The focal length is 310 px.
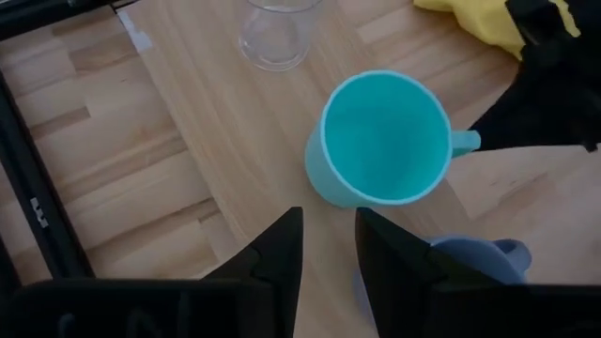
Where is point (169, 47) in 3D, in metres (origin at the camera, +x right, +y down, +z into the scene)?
(-0.121, -0.113, 0.273)

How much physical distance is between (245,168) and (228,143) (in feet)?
0.089

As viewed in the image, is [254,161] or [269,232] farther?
[254,161]

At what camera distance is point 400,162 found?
0.243 m

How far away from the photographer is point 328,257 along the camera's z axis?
26.3 cm

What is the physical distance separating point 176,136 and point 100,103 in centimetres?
8.1

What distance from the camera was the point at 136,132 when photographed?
0.300 meters

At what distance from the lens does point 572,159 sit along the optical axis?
36.3cm

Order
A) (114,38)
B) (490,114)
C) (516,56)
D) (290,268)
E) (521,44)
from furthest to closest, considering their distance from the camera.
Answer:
1. (516,56)
2. (521,44)
3. (114,38)
4. (490,114)
5. (290,268)

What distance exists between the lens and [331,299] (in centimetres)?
25.8

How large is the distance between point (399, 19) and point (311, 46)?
14.1 cm

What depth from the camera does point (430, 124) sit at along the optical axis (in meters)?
0.209

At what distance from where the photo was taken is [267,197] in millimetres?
264

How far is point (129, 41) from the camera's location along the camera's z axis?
1.028 feet

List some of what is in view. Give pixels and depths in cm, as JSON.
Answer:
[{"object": "cyan mug", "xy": [384, 141], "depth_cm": 26.3}]

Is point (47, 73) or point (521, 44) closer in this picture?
point (47, 73)

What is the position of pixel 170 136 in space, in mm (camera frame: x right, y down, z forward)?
(-132, -36, 303)

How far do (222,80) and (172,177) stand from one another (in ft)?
0.350
